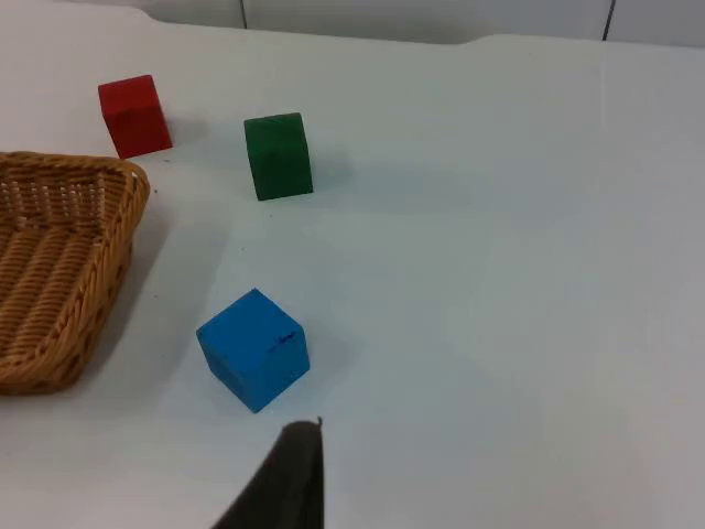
The spot at pixel (x=332, y=119) — depth (centimetres)?
Approx. 64.3 cm

The blue cube @ (x=255, y=347) — depth (centimetres)?
Approx. 41.4 cm

The red cube @ (x=136, y=115) — depth (centimetres)?
Approx. 58.5 cm

The spot at pixel (x=572, y=96) — depth (centimetres)?
Approx. 64.8 cm

The green cube @ (x=279, y=157) — depth (centimetres)?
Approx. 53.9 cm

